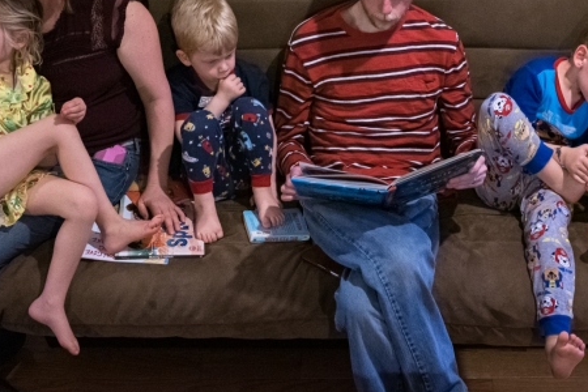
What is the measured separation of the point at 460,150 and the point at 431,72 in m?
0.22

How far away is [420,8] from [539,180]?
1.70ft

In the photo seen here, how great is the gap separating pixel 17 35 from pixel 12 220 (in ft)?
1.34

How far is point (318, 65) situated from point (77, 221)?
26.1 inches

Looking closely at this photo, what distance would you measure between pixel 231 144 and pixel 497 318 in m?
0.78

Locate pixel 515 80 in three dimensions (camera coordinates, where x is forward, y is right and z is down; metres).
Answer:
(1.86, 0.57, -0.30)

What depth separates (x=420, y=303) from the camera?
153 centimetres

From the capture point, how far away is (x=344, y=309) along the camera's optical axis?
5.14 ft

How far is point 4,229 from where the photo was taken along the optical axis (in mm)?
1723

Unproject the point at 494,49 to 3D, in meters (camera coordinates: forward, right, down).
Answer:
(1.88, 0.52, -0.38)

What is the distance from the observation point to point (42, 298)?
5.45 ft

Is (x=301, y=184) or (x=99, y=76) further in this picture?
(x=99, y=76)

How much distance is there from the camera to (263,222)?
1807mm

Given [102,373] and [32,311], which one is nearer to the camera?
[32,311]

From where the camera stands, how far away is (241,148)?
1.84 m

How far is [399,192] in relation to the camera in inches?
59.1

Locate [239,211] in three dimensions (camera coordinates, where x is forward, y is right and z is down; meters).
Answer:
(1.89, -0.14, 0.04)

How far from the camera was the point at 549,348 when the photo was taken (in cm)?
158

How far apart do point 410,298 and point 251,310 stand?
0.37 metres

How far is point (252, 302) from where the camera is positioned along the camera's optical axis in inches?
65.7

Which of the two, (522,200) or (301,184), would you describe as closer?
(301,184)
